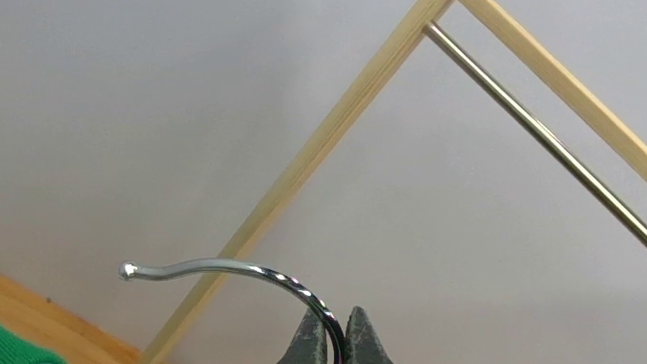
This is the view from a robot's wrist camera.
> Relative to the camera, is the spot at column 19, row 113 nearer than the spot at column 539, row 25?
No.
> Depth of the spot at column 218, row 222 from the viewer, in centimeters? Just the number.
68.3
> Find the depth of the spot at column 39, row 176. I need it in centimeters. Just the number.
68.8
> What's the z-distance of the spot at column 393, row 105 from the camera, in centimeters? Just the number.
60.0
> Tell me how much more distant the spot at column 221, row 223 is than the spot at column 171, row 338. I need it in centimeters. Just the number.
9.9
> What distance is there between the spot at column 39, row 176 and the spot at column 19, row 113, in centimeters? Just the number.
7.1
